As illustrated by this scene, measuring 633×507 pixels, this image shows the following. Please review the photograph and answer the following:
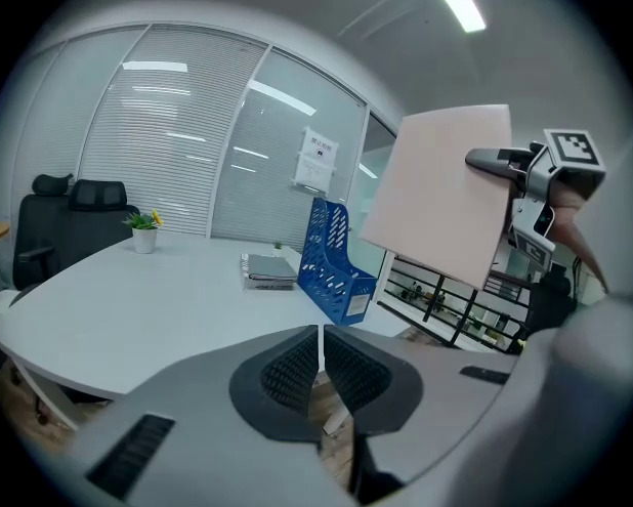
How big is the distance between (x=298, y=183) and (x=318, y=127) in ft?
1.707

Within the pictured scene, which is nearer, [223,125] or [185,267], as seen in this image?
[185,267]

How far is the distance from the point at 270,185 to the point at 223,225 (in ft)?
1.375

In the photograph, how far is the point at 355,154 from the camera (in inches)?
51.27

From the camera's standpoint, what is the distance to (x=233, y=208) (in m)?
0.923

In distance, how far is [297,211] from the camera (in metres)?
1.167

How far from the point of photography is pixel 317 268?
434 mm

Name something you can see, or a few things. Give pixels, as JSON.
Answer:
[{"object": "file holder", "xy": [336, 263]}, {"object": "folder", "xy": [444, 192]}]

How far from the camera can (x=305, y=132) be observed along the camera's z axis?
1.006 meters

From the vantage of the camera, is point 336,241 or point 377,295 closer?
point 336,241

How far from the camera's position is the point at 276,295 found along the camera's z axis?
0.422 meters

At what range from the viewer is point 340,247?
0.475m

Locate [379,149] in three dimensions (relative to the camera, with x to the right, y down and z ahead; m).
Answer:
(0.873, -1.461, 1.820)

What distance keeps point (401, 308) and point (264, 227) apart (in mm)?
2106

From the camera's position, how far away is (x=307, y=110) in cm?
95.8

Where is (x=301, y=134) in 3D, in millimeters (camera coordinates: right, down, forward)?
(-116, -905, 1003)

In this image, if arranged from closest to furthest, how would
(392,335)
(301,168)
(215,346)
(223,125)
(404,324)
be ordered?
(215,346) → (392,335) → (404,324) → (223,125) → (301,168)

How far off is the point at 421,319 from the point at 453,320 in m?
0.687
